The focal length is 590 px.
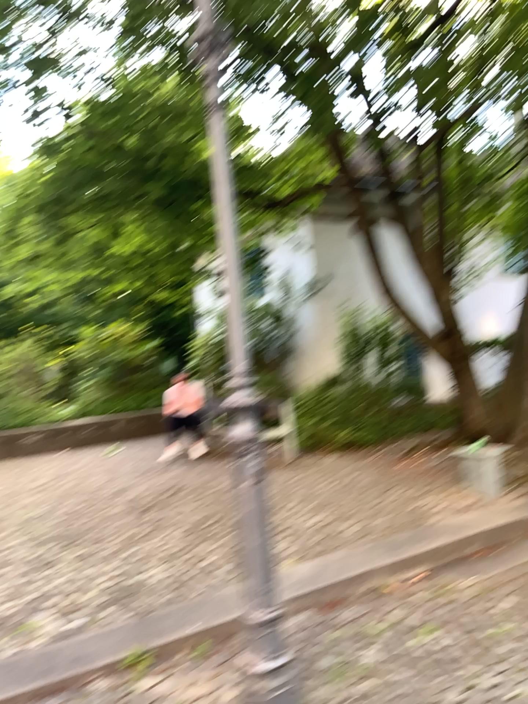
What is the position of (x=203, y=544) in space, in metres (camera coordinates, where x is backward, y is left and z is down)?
(-4.14, 0.42, 1.41)

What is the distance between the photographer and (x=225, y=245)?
2.19 metres

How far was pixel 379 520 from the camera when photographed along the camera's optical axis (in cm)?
458

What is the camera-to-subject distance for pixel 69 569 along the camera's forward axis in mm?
3816

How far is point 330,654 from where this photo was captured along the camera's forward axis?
272 cm

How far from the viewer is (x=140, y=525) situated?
4.70 metres

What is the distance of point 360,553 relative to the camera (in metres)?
3.91

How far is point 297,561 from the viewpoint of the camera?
3.80 meters

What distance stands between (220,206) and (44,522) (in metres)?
3.88

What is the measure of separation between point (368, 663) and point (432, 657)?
11.8 inches

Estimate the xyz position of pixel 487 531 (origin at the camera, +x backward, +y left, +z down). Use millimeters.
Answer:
(-4441, -1689, 1406)

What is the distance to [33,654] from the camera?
269 centimetres

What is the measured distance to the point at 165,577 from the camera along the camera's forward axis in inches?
141

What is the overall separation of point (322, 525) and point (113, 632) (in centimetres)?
199

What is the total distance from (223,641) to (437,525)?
2.16m

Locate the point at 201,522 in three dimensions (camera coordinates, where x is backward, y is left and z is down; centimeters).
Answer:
(-466, 49, 141)
